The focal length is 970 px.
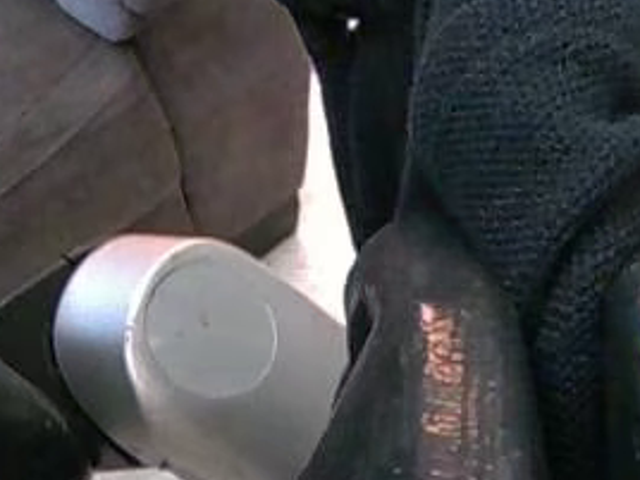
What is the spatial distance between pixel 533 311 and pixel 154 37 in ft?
2.696

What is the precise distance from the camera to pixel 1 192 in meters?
0.826

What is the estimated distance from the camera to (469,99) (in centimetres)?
7.8

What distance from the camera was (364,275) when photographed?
7.5 cm

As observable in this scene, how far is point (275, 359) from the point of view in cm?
35.6

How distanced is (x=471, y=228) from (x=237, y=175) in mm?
953

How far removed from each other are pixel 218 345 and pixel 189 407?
0.025 m

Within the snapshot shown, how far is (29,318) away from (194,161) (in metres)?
0.620

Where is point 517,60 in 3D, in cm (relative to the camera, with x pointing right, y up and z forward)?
(1.6, 1.4, 7.8)

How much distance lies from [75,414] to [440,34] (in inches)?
11.51

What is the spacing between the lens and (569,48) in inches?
3.08

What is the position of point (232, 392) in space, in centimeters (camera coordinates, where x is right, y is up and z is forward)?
(-3.0, -5.4, 34.4)

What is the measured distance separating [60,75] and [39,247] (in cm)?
14.9

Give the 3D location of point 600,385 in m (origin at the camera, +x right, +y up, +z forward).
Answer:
(0.020, -0.010, 0.066)

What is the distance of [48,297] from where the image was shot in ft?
1.172

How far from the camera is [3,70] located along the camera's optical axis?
2.744ft

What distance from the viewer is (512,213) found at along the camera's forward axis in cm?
7.2

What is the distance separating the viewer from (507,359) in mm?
63
